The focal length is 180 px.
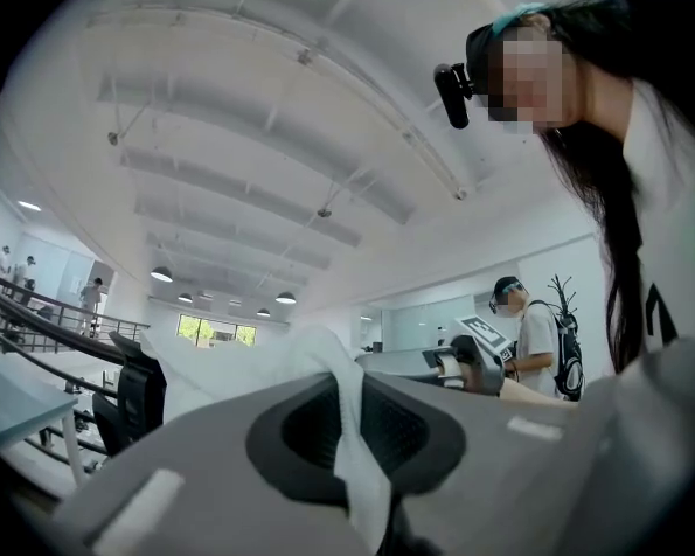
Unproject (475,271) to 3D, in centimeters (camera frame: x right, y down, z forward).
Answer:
(197.1, -10.8, 236.2)

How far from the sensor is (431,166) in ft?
7.044

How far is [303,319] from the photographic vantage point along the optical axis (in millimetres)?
6131

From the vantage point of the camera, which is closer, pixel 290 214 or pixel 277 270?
pixel 290 214

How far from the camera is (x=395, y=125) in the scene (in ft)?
5.587

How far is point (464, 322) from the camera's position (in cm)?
18.6

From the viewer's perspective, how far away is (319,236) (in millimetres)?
4213

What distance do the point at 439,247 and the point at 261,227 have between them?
3952mm

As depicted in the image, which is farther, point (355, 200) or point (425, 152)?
point (355, 200)

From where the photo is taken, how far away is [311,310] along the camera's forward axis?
5.631 m

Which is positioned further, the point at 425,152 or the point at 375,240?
the point at 375,240

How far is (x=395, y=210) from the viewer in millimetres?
3361

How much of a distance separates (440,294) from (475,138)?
3624mm

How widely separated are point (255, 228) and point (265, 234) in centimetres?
31.3

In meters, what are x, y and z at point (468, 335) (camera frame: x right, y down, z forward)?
(0.133, 0.063, 0.165)

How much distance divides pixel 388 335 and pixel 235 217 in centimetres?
536.3

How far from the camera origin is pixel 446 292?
4.209 m

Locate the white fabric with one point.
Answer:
[351, 451]
